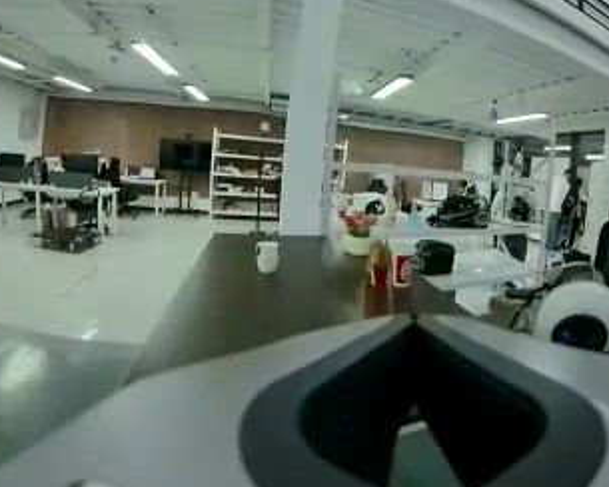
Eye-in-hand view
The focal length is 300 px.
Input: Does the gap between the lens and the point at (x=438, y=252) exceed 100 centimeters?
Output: Yes
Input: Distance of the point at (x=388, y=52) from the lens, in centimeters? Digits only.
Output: 292.7
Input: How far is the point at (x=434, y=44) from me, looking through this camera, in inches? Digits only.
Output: 97.3
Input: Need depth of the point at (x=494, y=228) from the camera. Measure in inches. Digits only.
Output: 75.9
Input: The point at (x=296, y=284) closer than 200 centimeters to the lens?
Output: Yes
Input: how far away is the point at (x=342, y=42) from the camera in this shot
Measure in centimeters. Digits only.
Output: 287.7
